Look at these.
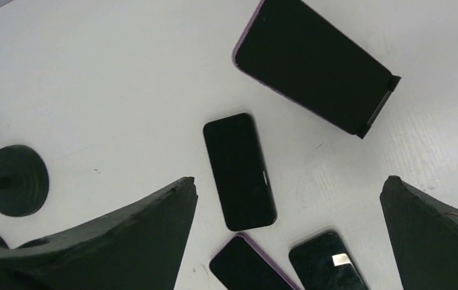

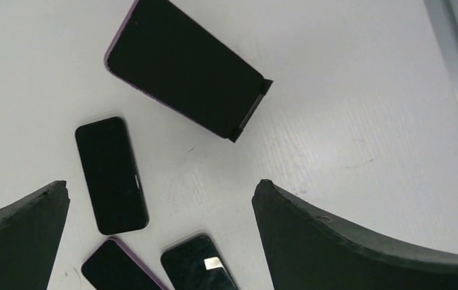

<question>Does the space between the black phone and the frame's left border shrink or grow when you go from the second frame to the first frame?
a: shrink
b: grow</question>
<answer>b</answer>
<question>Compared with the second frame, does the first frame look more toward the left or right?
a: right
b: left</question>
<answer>b</answer>
